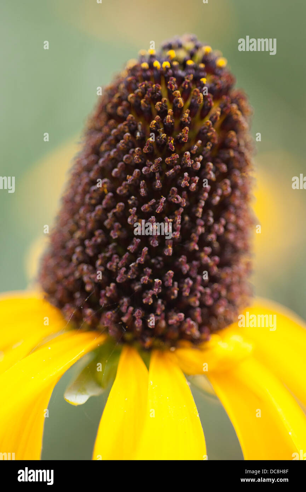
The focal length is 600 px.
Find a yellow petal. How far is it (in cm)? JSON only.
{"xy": [124, 410], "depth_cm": 7.0}
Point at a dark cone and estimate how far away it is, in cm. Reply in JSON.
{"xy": [163, 183], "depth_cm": 8.0}
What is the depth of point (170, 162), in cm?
7.9
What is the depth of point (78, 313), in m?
0.083
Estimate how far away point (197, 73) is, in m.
0.083
